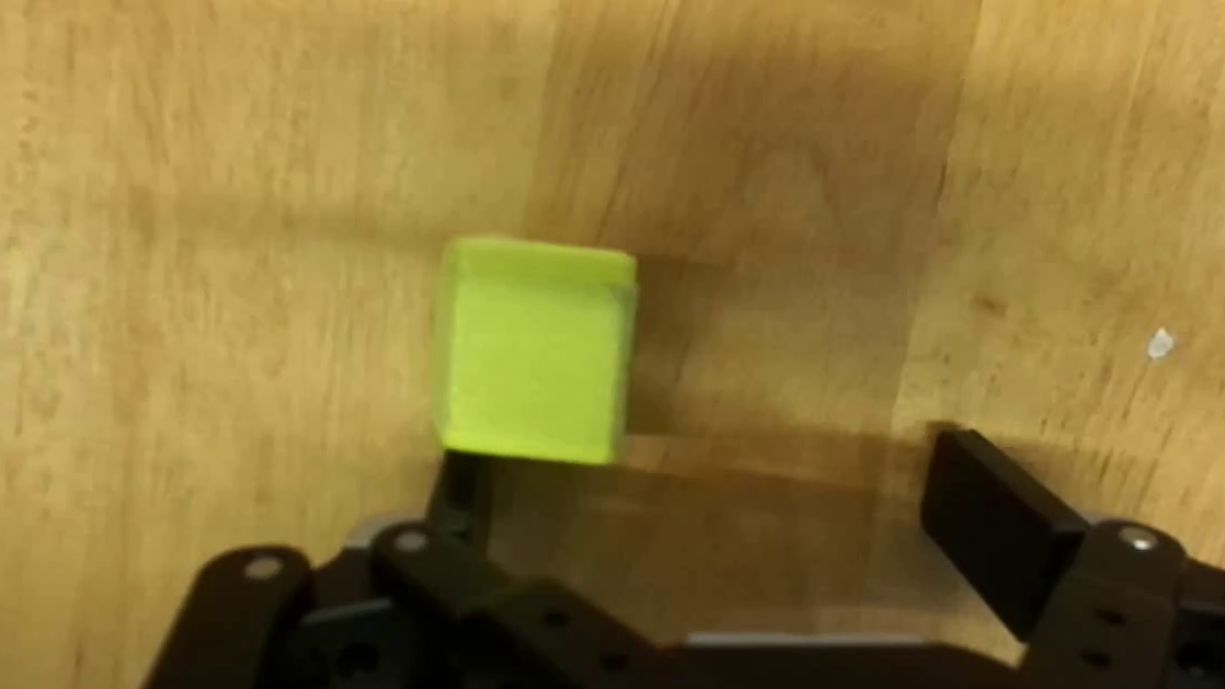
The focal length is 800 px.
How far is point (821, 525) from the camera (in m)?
0.156
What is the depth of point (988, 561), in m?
0.138
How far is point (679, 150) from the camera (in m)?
0.148
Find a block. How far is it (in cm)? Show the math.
Position in the image: (538, 354)
Edges: (522, 458), (543, 243)
Span in pixels = sqrt((543 - 522)**2 + (458 - 243)**2) = 216 px
Actual span ~ 3.4 cm
Distance = focal length * actual span / span in pixels = 800 * 3.4 / 216 = 12.6 cm
